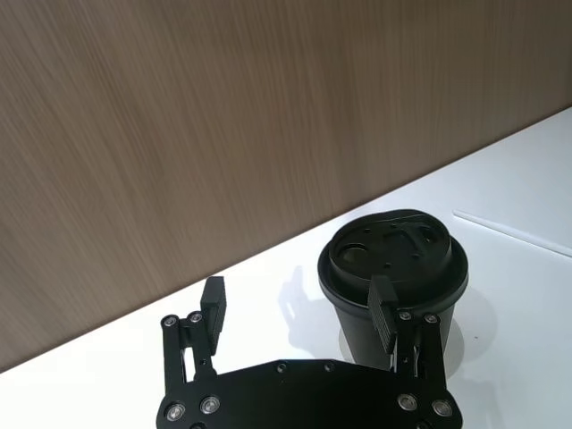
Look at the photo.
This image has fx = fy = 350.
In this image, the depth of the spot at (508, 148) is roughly 51.2cm.
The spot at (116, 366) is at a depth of 31.7cm.
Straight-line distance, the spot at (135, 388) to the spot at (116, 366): 3.7cm.
